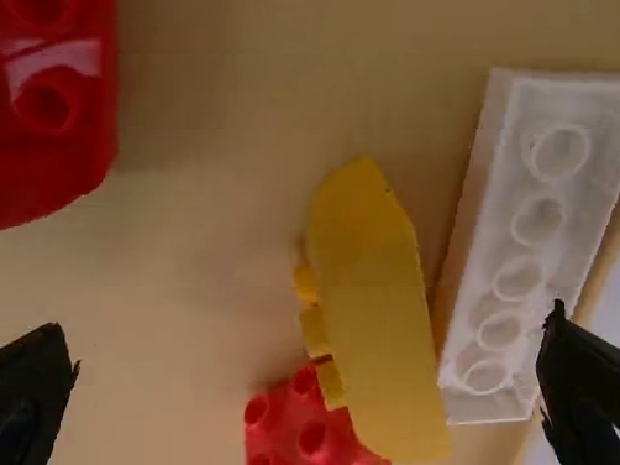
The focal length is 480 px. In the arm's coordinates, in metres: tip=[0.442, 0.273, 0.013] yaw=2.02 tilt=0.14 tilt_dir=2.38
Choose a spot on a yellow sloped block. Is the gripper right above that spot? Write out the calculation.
Yellow sloped block: at (374, 306)
Spot straight below the gripper: (293, 285)
Offset right in the image ≈ 0.014 m
Offset up in the image ≈ 0.010 m, ignoring height (the point only appears below the landing spot because of the viewpoint)
Image right, in the arm's axes = (cos(yaw), sin(yaw)) = (cos(2.02), sin(2.02)) = (-0.434, 0.901)
Image up, in the arm's axes = (-sin(yaw), cos(yaw)) = (-0.901, -0.434)
Move = offset right × image right + offset up × image up = 0.014 × (-0.434, 0.901) + 0.010 × (-0.901, -0.434) = (-0.015, 0.008) m
Goal = tip + move = (0.442, 0.273) + (-0.015, 0.008) = (0.427, 0.281) m
Length of the move = √((-0.015)² + 0.008²) = 0.017 m
Lined up (within 0.02 m)? 0.017 < 0.02, so yes
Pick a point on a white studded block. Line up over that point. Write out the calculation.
White studded block: at (540, 243)
Spot straight below the gripper: (293, 285)
Offset right in the image ≈ 0.057 m
Offset up in the image ≈ 0.010 m
Image right, in the arm's axes = (cos(yaw), sin(yaw)) = (cos(2.02), sin(2.02)) = (-0.434, 0.901)
Image up, in the arm's axes = (-sin(yaw), cos(yaw)) = (-0.901, -0.434)
Move = offset right × image right + offset up × image up = 0.057 × (-0.434, 0.901) + 0.010 × (-0.901, -0.434) = (-0.034, 0.047) m
Goal = tip + move = (0.442, 0.273) + (-0.034, 0.047) = (0.408, 0.320) m
Length of the move = √((-0.034)² + 0.047²) = 0.058 m
Already lined up (within 0.02 m)? 0.058 ≥ 0.02, so no
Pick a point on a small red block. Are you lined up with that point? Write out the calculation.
Small red block: at (306, 434)
Spot straight below the gripper: (293, 285)
Offset right in the image ≈ 0.002 m
Offset up in the image ≈ -0.035 m
Image right, in the arm's axes = (cos(yaw), sin(yaw)) = (cos(2.02), sin(2.02)) = (-0.434, 0.901)
Image up, in the arm's axes = (-sin(yaw), cos(yaw)) = (-0.901, -0.434)
Move = offset right × image right + offset up × image up = 0.002 × (-0.434, 0.901) + (-0.035) × (-0.901, -0.434) = (0.031, 0.017) m
Goal = tip + move = (0.442, 0.273) + (0.031, 0.017) = (0.473, 0.290) m
Length of the move = √(0.031² + 0.017²) = 0.035 m
Lined up (within 0.02 m)? 0.035 ≥ 0.02, so no
